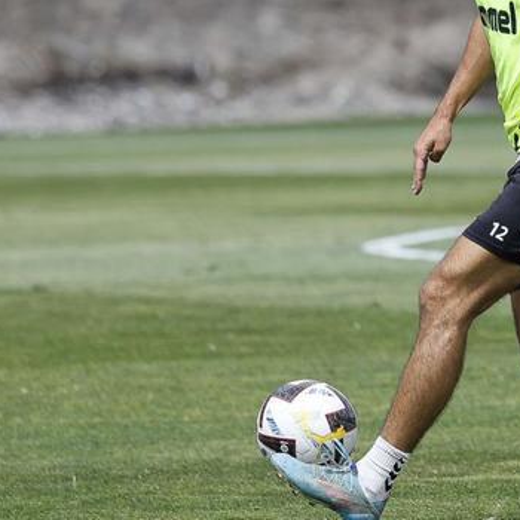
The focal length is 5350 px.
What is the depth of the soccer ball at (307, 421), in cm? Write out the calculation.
Opposite edges: (257, 421), (358, 421)
Actual size ≈ 29.1 cm
Apparent size = 358 − 257 = 101 px
Distance from the camera = focal length × actual size / apparent size = 5350 × 29.1 / 101 = 1541.4 cm
